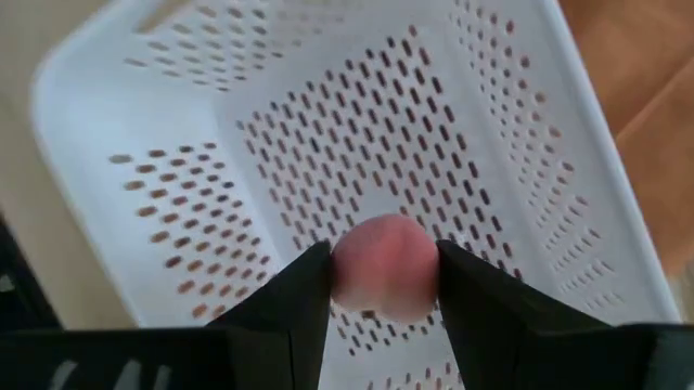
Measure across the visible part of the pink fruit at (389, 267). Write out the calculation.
Physical span: about 2.8 cm
Endpoints: (335, 266), (437, 269)
Span in the image = sqrt((437 - 335)^2 + (269 - 266)^2) = 102 px
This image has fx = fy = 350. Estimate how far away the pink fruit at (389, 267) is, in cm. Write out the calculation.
Distance = focal length * physical span / span in the image = 350 * 2.8 / 102 = 9.6 cm
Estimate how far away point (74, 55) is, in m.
0.106
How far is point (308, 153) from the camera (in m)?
0.182
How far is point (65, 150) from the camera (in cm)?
11.5
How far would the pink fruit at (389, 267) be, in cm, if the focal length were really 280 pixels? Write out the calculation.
Distance = focal length * physical span / span in the image = 280 * 2.8 / 102 = 7.7 cm
